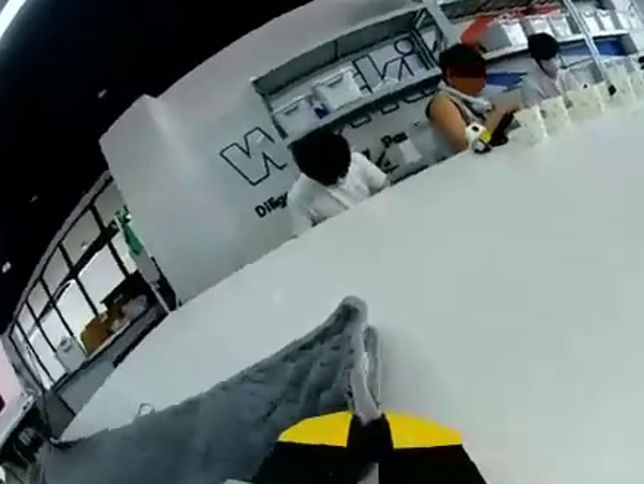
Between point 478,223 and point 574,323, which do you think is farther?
point 478,223

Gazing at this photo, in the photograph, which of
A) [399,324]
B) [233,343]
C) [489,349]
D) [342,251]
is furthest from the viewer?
[342,251]

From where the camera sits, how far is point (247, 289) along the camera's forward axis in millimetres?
668

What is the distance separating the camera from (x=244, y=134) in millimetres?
2696

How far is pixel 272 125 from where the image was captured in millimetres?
2673

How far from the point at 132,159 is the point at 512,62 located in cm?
401.7

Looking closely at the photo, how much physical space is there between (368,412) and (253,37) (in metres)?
3.31

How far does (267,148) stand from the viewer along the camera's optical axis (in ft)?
8.87

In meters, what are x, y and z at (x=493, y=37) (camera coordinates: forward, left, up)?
(2.245, -1.600, 2.119)

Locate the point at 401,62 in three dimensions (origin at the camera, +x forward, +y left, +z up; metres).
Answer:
(2.515, -0.683, 1.727)

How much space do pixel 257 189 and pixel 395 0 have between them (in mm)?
2455

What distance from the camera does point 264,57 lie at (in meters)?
2.59

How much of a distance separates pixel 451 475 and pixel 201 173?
3.04 m

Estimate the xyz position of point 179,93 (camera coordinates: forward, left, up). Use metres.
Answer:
(2.651, 1.487, 1.510)

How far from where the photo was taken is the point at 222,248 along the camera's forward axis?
2.84 metres

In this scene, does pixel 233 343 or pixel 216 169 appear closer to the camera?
pixel 233 343

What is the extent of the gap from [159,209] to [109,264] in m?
1.56

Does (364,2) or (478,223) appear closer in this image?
(478,223)

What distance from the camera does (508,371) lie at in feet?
0.39

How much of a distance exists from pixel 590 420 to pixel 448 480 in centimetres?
7.1

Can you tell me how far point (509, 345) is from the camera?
0.439ft

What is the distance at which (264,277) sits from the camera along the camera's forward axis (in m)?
0.69

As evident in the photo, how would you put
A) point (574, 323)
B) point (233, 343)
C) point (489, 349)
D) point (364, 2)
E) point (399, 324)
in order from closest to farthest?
point (574, 323) < point (489, 349) < point (399, 324) < point (233, 343) < point (364, 2)
